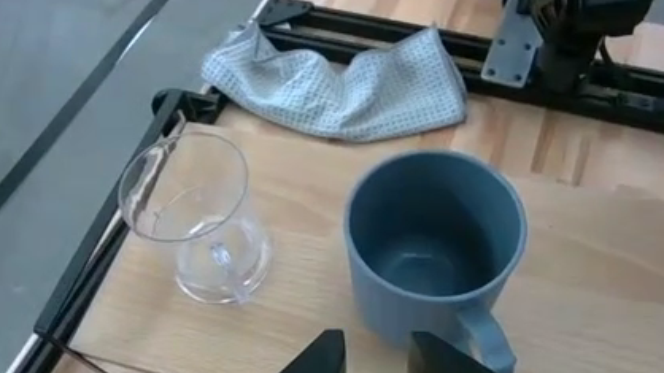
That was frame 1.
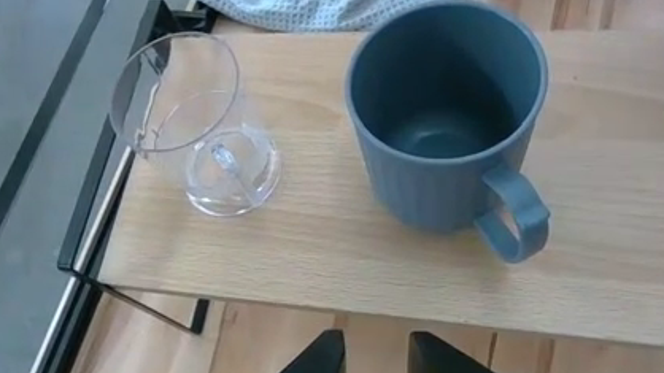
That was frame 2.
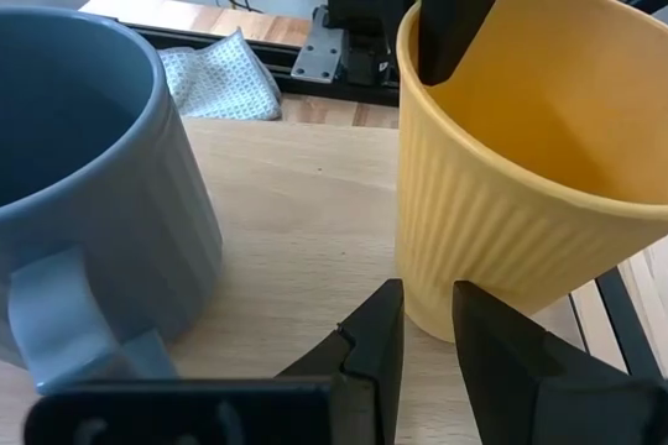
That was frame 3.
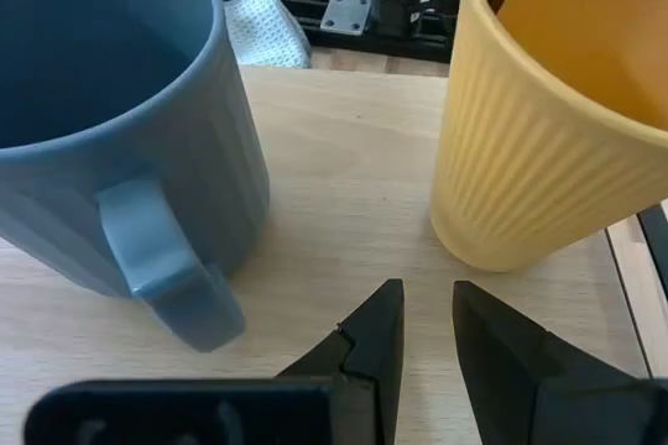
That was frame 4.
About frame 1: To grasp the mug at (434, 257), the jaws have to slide right.
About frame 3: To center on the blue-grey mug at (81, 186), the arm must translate left.
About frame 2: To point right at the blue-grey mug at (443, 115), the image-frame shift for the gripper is up.
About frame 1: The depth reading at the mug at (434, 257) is 33 centimeters.
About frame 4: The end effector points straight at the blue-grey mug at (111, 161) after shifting 7 centimeters to the left and 4 centimeters up.
